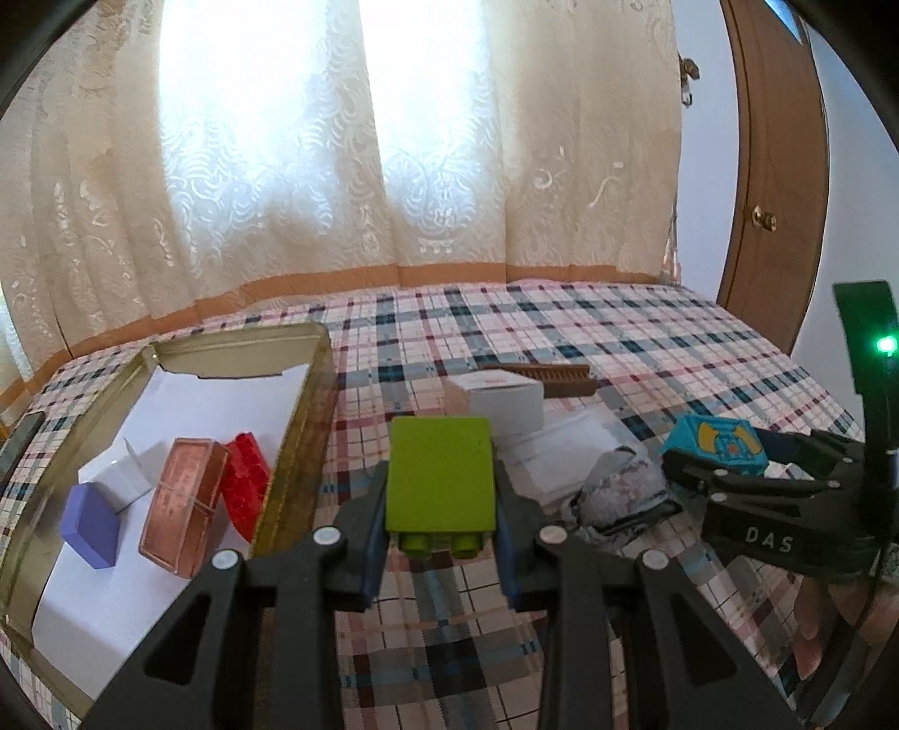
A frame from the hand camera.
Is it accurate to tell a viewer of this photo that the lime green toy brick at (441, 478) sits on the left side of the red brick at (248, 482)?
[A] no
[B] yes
A
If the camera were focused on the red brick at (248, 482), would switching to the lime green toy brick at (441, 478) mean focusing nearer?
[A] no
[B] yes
B
